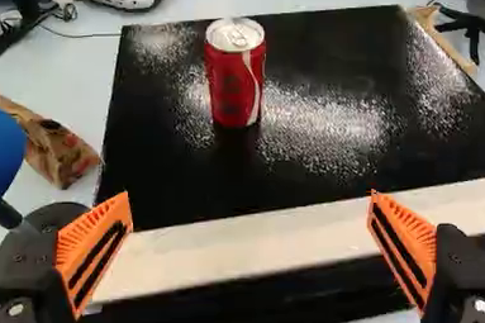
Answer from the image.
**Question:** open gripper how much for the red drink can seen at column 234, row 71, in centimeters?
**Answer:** approx. 5.6 cm

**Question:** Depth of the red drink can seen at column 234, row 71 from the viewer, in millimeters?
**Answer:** approx. 287 mm

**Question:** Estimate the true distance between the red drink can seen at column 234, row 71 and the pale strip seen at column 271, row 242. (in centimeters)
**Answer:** approx. 15.8 cm

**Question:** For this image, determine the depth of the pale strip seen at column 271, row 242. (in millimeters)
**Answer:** approx. 259 mm

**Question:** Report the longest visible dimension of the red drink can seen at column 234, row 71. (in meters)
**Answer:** approx. 0.116 m

